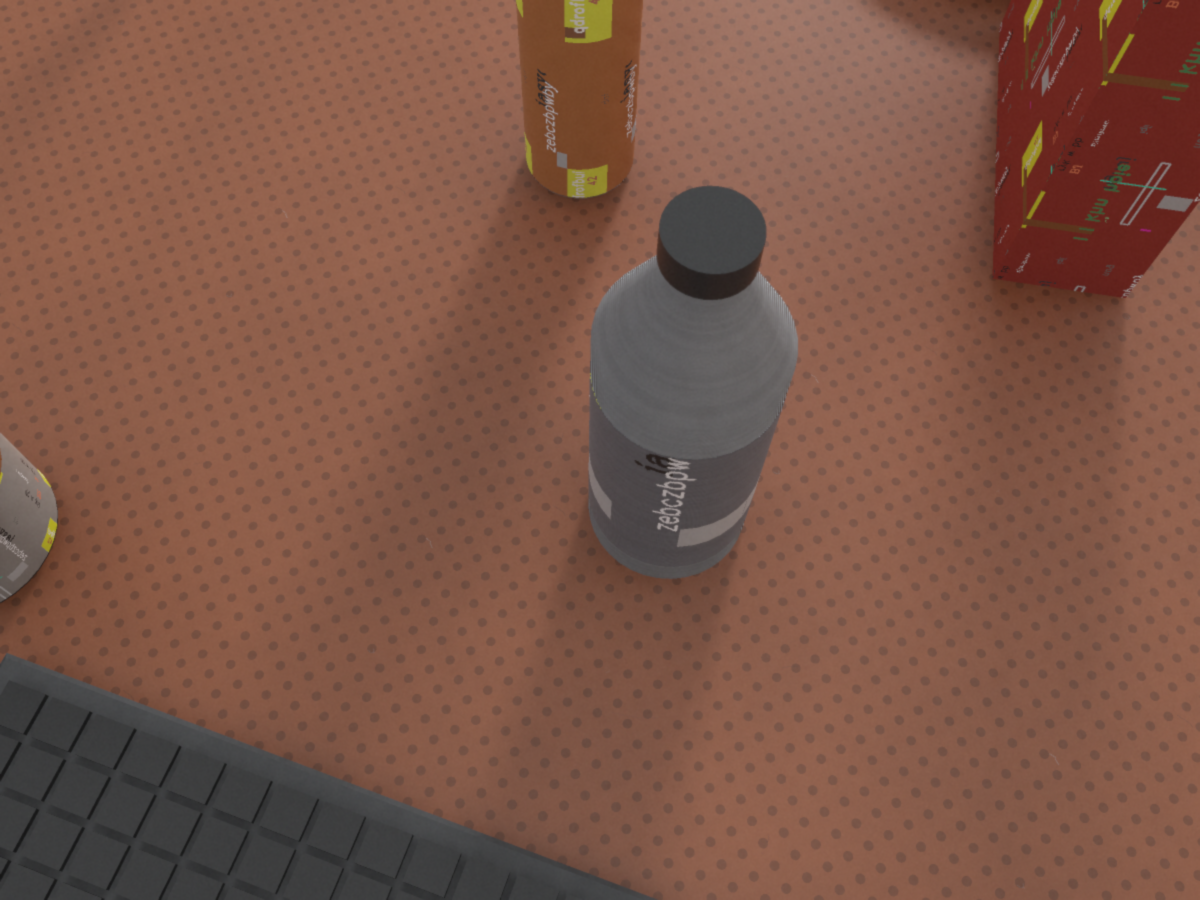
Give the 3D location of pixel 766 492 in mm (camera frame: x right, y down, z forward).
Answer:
(72, 18, 505)

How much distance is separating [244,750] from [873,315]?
332mm

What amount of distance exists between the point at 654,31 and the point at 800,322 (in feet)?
0.626

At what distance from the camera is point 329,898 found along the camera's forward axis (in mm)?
416

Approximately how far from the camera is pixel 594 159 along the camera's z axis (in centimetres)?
54.1

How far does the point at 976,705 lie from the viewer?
0.466 metres

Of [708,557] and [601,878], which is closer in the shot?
[601,878]

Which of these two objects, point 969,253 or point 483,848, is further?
point 969,253

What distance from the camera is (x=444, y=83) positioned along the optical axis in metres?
0.602

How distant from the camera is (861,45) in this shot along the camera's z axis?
0.617 metres

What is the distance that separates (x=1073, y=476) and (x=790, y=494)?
125 mm

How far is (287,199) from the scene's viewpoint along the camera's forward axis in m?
0.568

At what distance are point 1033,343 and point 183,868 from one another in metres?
0.420

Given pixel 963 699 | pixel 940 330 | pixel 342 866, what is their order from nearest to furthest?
pixel 342 866, pixel 963 699, pixel 940 330

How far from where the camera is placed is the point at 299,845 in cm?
42.6

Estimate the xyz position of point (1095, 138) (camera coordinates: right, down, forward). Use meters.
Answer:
(0.196, -0.123, 0.462)

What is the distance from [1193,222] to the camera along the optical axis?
0.570m
